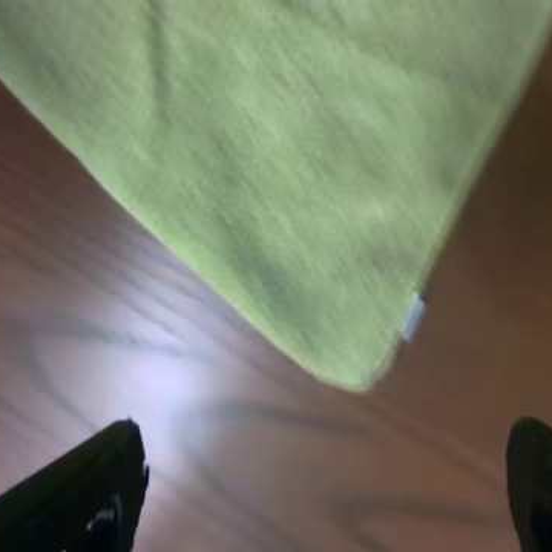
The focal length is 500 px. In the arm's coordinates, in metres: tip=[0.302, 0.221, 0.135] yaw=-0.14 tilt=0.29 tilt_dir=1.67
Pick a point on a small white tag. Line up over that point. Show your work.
Small white tag: pixel (413, 319)
Spot straight below the gripper: (341, 305)
Error right in the image ≈ 0.033 m
Error up in the image ≈ -0.006 m
Image right, in the arm's axes = (cos(yaw), sin(yaw)) = (cos(-0.14), sin(-0.14)) = (0.990, -0.140)
Image up, in the arm's axes = (-sin(yaw), cos(yaw)) = (0.140, 0.990)
Move = error right · image right + error up · image up = 0.033 · (0.990, -0.140) + (-0.006) · (0.140, 0.990) = (0.032, -0.011) m
New position = tip + move = (0.302, 0.221) + (0.032, -0.011) = (0.334, 0.210) m
Length of the move = √(0.032² + (-0.011)²) = 0.034 m
Lined up before the move (within 0.02 m)? 0.034 ≥ 0.02, so no
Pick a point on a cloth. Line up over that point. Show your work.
Cloth: pixel (284, 123)
Spot straight below the gripper: (341, 305)
Error right in the image ≈ -0.027 m
Error up in the image ≈ 0.082 m
Image right, in the arm's axes = (cos(yaw), sin(yaw)) = (cos(-0.14), sin(-0.14)) = (0.990, -0.140)
Image up, in the arm's axes = (-sin(yaw), cos(yaw)) = (0.140, 0.990)
Move = error right · image right + error up · image up = -0.027 · (0.990, -0.140) + 0.082 · (0.140, 0.990) = (-0.015, 0.085) m
New position = tip + move = (0.302, 0.221) + (-0.015, 0.085) = (0.287, 0.306) m
Length of the move = √((-0.015)² + 0.085²) = 0.086 m
Lined up before the move (within 0.02 m)? 0.086 ≥ 0.02, so no
